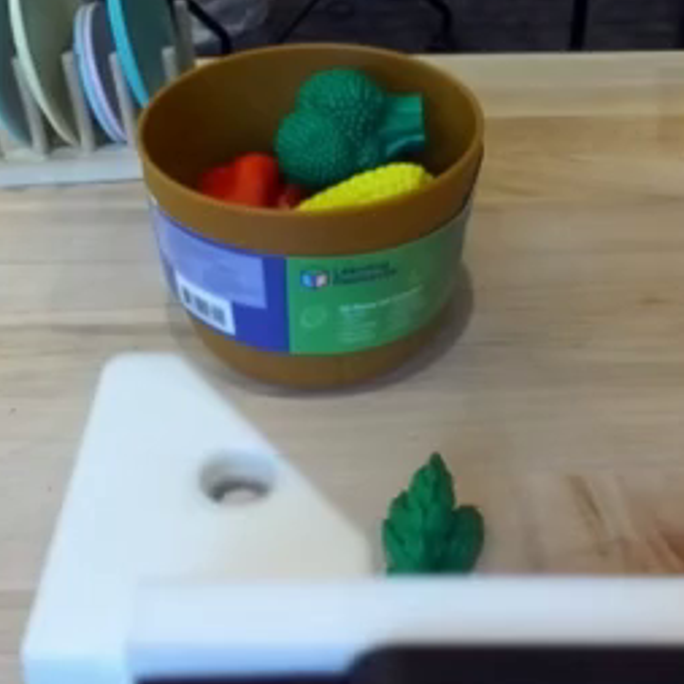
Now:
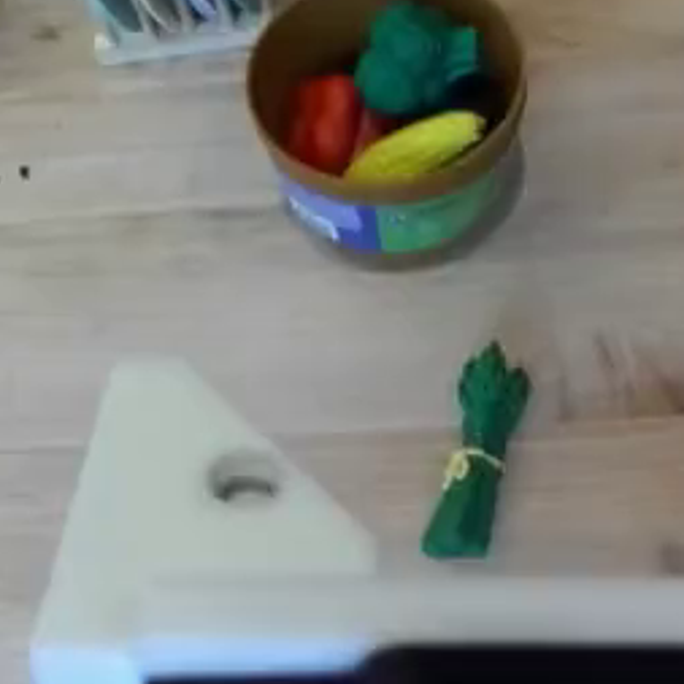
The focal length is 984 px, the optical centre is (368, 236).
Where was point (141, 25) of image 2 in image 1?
[32, 134]
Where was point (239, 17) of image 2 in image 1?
hidden
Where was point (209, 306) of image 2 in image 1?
[47, 428]
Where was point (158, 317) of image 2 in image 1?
out of view
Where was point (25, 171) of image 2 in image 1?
out of view
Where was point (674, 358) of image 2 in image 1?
[681, 508]
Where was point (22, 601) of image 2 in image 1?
out of view
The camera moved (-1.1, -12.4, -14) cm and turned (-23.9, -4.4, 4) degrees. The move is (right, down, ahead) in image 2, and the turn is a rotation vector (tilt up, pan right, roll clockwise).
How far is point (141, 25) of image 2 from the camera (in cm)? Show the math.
Same point in image 1: (32, 134)
Lens distortion: small
Without the rotation = (32, 134) rotated by (23.9, 4.4, -4) degrees = (53, -293)
Parallax in y = -293 - 25 = -318 px
Pixels from centre = -293 - 236 = -529 px
Depth = (focal length · move down - pixels from centre · move ahead) / parallax = (984 · (-12.4) - (-529) · (-14)) / (-318) = (-12201.6 - 7406) / (-318) = -19607.6 / (-318) = 61.7 cm
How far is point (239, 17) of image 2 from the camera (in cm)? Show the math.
Same point in image 1: hidden, so can't triangulate
Estimated depth ≈ 62.8 cm
